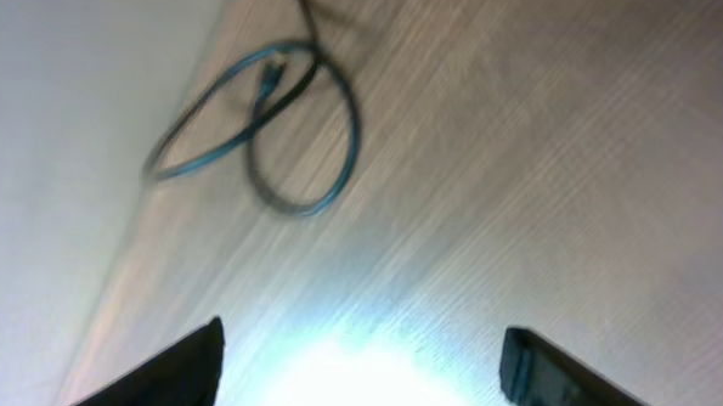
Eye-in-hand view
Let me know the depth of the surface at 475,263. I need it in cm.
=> about 22.5 cm
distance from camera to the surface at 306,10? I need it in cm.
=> about 28.0 cm
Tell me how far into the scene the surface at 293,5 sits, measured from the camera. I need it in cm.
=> about 28.7 cm
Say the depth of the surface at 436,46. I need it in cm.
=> about 23.3 cm
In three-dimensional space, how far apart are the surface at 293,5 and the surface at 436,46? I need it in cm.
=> about 12.1 cm
